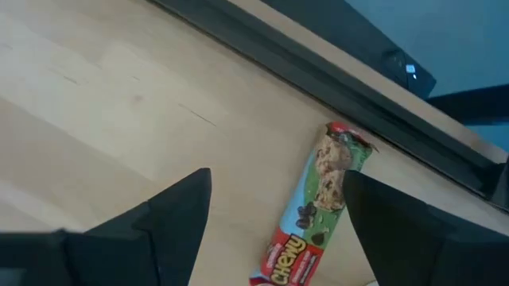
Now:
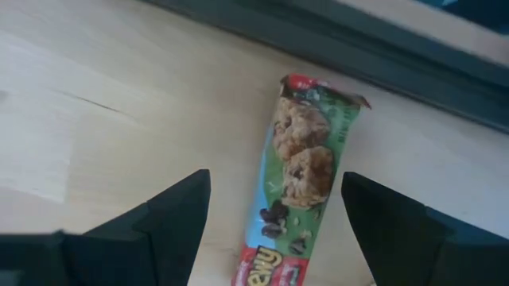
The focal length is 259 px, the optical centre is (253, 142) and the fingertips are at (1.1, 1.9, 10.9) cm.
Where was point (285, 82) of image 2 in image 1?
[328, 126]
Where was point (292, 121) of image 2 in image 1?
[330, 150]
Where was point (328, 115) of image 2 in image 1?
[352, 152]
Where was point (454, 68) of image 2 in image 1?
[434, 138]
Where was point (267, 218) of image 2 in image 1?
[302, 214]
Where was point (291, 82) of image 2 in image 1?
[333, 126]
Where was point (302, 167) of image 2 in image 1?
[331, 181]
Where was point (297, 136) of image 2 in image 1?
[331, 160]
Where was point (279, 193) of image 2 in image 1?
[312, 197]
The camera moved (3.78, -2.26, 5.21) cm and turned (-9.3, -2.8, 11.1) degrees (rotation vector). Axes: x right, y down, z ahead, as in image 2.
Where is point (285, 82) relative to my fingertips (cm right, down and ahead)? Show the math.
Match in image 1: (328, 126)
Lens distortion: small
With the camera's turn undone = (328, 126) rotated by (9.3, 2.8, -11.1) degrees = (335, 66)
Shift in x = 335 - 285 = 50 px
Pixels from centre = 335 - 253 = 82 px
Depth = (focal length * move right - pixels from centre * move ahead) / shift = (259 * 3.78 - 82 * 5.21) / 50 = (979.02 - 427.22) / 50 = 551.8 / 50 = 11.0 cm
Right of the camera = (x - centre x) * depth / focal length = (285 - 253) * 11.0 / 259 = 1.4 cm
Down from the camera = (y - centre y) * depth / focal length = (82 - 142) * 11.0 / 259 = -2.5 cm
Offset = (right, down, depth) - fingertips = (1.4, -2.5, 11.0) - (1.1, 1.9, 10.9) = (0.3, -4.4, 0.1) cm
If I closed now, would that point be between the fingertips? no
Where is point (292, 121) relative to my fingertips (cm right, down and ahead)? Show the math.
Match in image 1: (330, 150)
Lens distortion: small
With the camera's turn undone = (330, 150) rotated by (9.3, 2.8, -11.1) degrees = (341, 91)
Shift in x = 341 - 292 = 49 px
Pixels from centre = 341 - 253 = 88 px
Depth = (focal length * move right - pixels from centre * move ahead) / shift = (259 * 3.78 - 88 * 5.21) / 49 = (979.02 - 458.48) / 49 = 520.54 / 49 = 10.6 cm
Right of the camera = (x - centre x) * depth / focal length = (292 - 253) * 10.6 / 259 = 1.6 cm
Down from the camera = (y - centre y) * depth / focal length = (121 - 142) * 10.6 / 259 = -0.9 cm
Offset = (right, down, depth) - fingertips = (1.6, -0.9, 10.6) - (1.1, 1.9, 10.9) = (0.5, -2.8, -0.3) cm
If I closed now, would that point be between the fingertips? no
